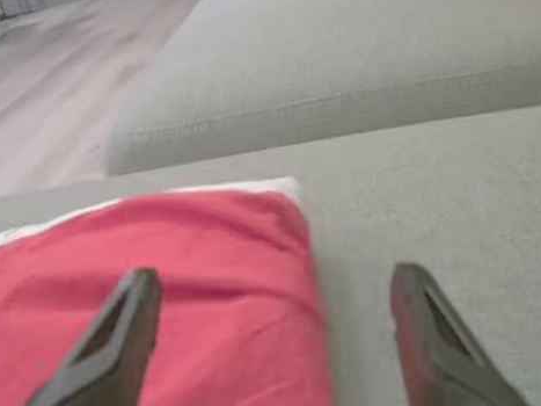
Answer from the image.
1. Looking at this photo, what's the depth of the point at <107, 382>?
Approx. 8cm.
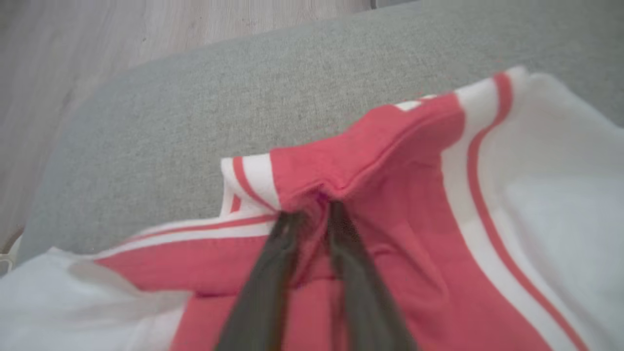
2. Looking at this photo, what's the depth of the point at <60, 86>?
Approx. 73cm.
